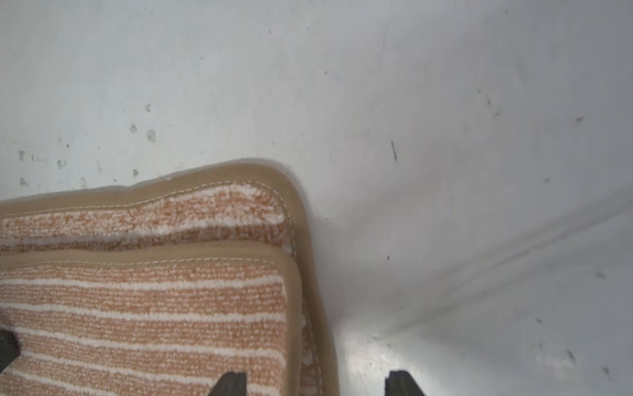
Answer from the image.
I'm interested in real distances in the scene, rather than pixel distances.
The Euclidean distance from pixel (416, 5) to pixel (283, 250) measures 9 centimeters.
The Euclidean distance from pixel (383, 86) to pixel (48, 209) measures 17 centimeters.
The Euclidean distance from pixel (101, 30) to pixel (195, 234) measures 9 centimeters.
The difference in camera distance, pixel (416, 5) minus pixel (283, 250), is -2 centimeters.
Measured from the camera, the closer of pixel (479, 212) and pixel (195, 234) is pixel (479, 212).
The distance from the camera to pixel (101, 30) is 14 centimeters.
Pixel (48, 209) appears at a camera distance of 16 centimeters.
